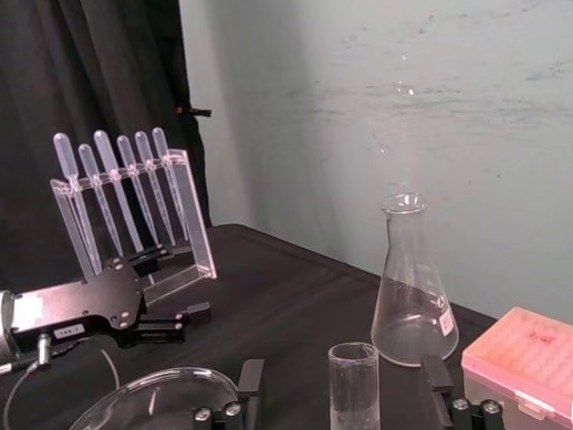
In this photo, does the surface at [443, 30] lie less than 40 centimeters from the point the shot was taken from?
No

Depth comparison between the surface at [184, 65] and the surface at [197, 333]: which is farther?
The surface at [184, 65]

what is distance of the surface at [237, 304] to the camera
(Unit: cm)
56 centimeters

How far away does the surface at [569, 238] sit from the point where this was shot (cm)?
60 centimeters

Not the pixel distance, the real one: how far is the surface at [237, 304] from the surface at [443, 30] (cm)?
51 centimeters

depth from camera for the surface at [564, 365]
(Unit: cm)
29 centimeters

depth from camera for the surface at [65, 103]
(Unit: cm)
98 centimeters

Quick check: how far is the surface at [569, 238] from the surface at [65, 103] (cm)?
100 centimeters

